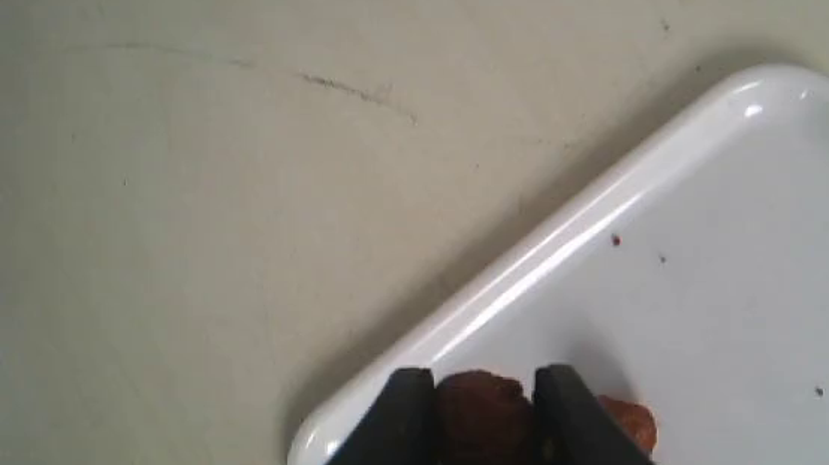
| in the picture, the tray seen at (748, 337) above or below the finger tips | above |
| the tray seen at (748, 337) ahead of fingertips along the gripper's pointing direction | 13.3 centimetres |
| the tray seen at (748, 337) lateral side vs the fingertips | right |
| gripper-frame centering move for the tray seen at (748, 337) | right by 9.8 centimetres and down by 6.0 centimetres |
